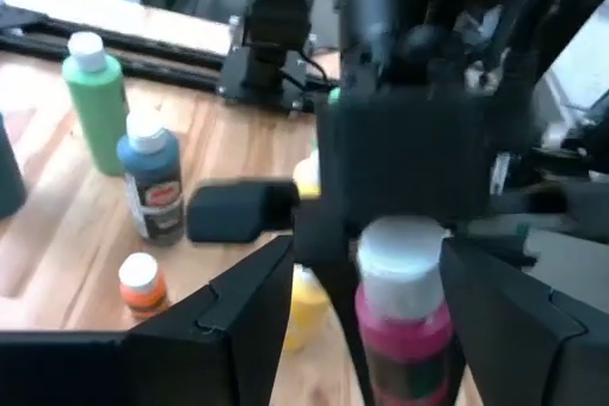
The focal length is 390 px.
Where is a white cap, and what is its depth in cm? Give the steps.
Position in the image: (85, 42)
Edge pixels: (81, 31), (92, 72)
Apparent size = sqrt((92 - 81)^2 + (72 - 31)^2) = 42 px
True size: about 4.0 cm
Depth = focal length * true size / apparent size = 390 * 4.0 / 42 = 37.1 cm
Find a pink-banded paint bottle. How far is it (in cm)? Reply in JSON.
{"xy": [406, 326], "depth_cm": 12.0}
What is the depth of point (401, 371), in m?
0.130
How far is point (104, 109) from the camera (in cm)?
38.2
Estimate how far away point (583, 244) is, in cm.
181.6
